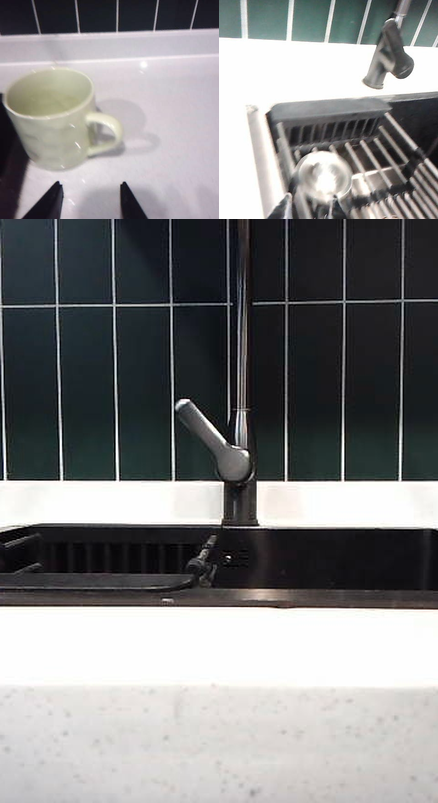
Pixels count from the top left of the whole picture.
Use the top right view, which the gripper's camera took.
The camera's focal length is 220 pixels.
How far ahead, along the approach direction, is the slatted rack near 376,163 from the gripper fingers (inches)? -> 8.9 inches along the approach axis.
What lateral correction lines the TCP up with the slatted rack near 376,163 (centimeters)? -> It comes to 8.3 centimeters right.
